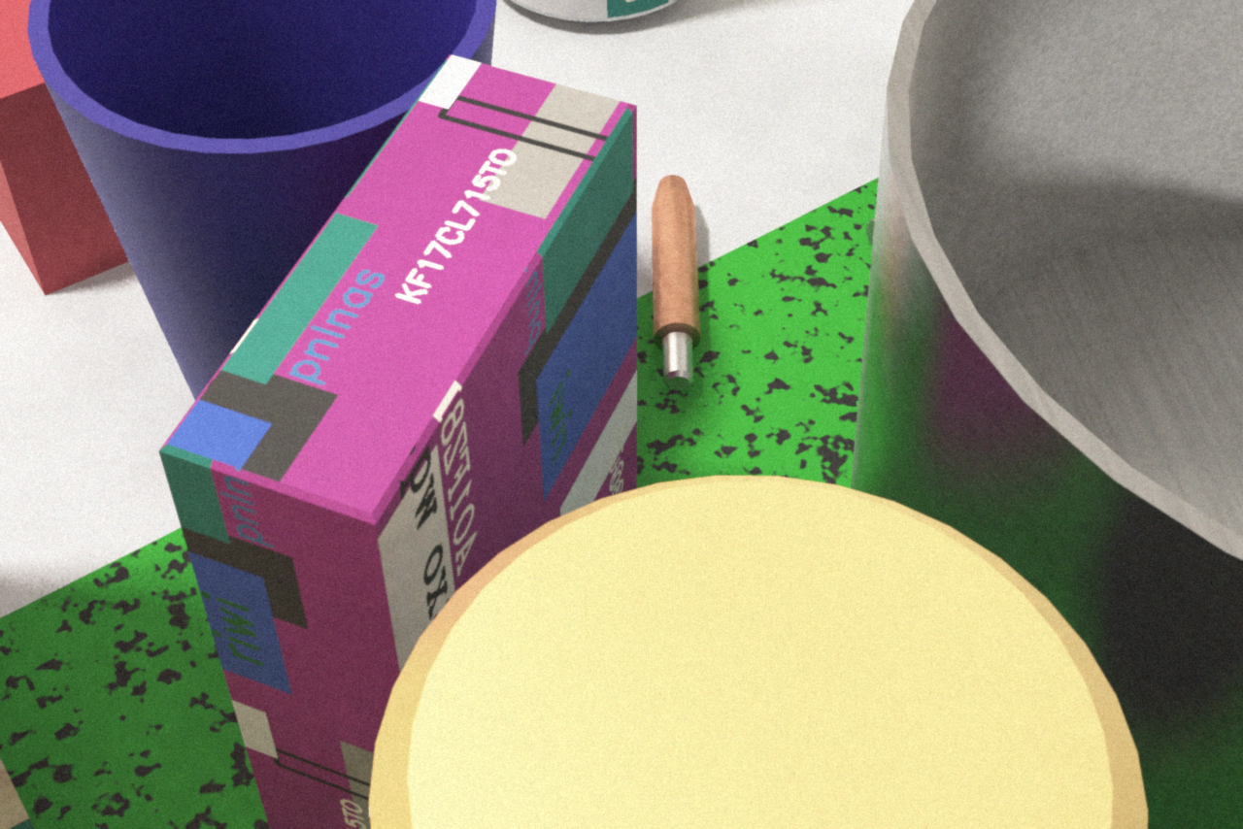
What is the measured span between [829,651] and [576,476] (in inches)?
4.23

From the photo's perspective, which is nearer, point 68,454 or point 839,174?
point 68,454

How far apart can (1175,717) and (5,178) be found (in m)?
0.228

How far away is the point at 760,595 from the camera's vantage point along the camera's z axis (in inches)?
7.75

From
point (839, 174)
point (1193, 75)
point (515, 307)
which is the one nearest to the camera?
point (515, 307)

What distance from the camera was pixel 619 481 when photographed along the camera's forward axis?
12.62 inches

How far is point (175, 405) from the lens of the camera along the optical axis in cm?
36.1

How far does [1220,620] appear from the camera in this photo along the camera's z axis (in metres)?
0.227

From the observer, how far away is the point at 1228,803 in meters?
0.251

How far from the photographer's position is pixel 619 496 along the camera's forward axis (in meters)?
0.208

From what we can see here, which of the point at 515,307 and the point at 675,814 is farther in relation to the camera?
the point at 515,307

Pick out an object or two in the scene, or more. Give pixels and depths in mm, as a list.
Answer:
- plug (675, 280): 367 mm

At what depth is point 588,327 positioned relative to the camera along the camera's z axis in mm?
278

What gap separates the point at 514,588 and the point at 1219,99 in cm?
21.3

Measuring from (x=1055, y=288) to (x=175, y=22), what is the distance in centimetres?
16.8

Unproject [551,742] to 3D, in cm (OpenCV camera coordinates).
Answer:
(-0.7, 3.1, 18.6)

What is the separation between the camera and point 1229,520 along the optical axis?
1.100ft

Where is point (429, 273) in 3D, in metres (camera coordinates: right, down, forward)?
(-0.024, -0.018, 0.247)
